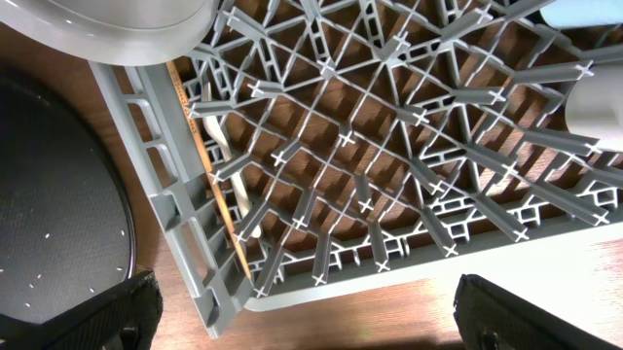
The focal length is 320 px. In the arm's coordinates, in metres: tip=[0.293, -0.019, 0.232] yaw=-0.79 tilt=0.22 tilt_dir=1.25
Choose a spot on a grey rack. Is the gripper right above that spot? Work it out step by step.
Grey rack: pixel (195, 215)
Going straight down, the gripper lands at: (333, 160)
Offset right in the picture ≈ -0.124 m
Offset up in the picture ≈ -0.049 m
Picture right, in the arm's axes = (cos(yaw), sin(yaw)) = (cos(-0.79), sin(-0.79)) = (0.704, -0.710)
Picture up, in the arm's axes = (-sin(yaw), cos(yaw)) = (0.710, 0.704)
Move = offset right × picture right + offset up × picture up = -0.124 × (0.704, -0.710) + (-0.049) × (0.710, 0.704) = (-0.122, 0.054) m
Target = tip + move = (0.293, -0.019) + (-0.122, 0.054) = (0.171, 0.035) m
Length of the move = √((-0.122)² + 0.054²) = 0.133 m
Lined up (within 0.02 m)? 0.133 ≥ 0.02, so no
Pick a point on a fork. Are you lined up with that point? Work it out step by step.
Fork: pixel (241, 196)
Going straight down, the gripper lands at: (333, 160)
Offset right in the picture ≈ -0.090 m
Offset up in the picture ≈ -0.039 m
Picture right, in the arm's axes = (cos(yaw), sin(yaw)) = (cos(-0.79), sin(-0.79)) = (0.704, -0.710)
Picture up, in the arm's axes = (-sin(yaw), cos(yaw)) = (0.710, 0.704)
Move = offset right × picture right + offset up × picture up = -0.090 × (0.704, -0.710) + (-0.039) × (0.710, 0.704) = (-0.091, 0.036) m
Target = tip + move = (0.293, -0.019) + (-0.091, 0.036) = (0.202, 0.017) m
Length of the move = √((-0.091)² + 0.036²) = 0.098 m
Lined up (within 0.02 m)? 0.098 ≥ 0.02, so no
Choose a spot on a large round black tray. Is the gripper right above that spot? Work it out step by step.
Large round black tray: pixel (49, 194)
Going straight down, the gripper lands at: (333, 160)
Offset right in the picture ≈ -0.342 m
Offset up in the picture ≈ -0.057 m
Picture right, in the arm's axes = (cos(yaw), sin(yaw)) = (cos(-0.79), sin(-0.79)) = (0.704, -0.710)
Picture up, in the arm's axes = (-sin(yaw), cos(yaw)) = (0.710, 0.704)
Move = offset right × picture right + offset up × picture up = -0.342 × (0.704, -0.710) + (-0.057) × (0.710, 0.704) = (-0.281, 0.203) m
Target = tip + move = (0.293, -0.019) + (-0.281, 0.203) = (0.012, 0.184) m
Length of the move = √((-0.281)² + 0.203²) = 0.347 m
Lined up (within 0.02 m)? 0.347 ≥ 0.02, so no
